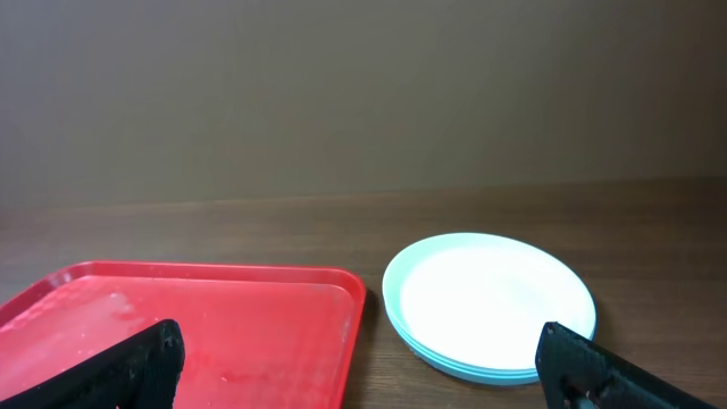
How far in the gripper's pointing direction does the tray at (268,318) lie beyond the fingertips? The axial distance from the jaws to the tray at (268,318) is 217 millimeters.
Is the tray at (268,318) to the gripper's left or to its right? With the gripper as reference, the tray at (268,318) sits to the left.
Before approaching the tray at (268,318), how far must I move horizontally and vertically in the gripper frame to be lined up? Aligning the claw with the tray at (268,318) in the gripper's frame takes 94 millimeters left and 189 millimeters down.
